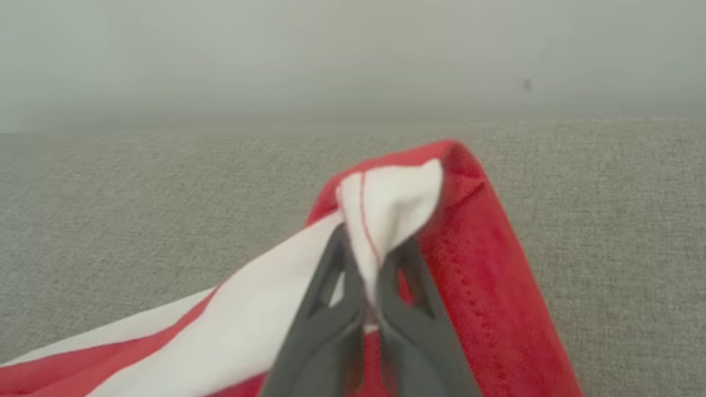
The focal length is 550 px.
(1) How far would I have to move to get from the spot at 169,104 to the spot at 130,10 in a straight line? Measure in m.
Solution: approx. 0.086 meters
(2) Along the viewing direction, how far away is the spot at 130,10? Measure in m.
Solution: approx. 0.384 meters
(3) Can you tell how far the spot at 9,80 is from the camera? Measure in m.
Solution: approx. 0.474 meters
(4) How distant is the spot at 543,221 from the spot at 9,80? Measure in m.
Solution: approx. 0.470 meters
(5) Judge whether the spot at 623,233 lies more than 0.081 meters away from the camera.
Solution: yes
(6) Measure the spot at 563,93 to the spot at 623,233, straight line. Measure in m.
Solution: approx. 0.192 meters
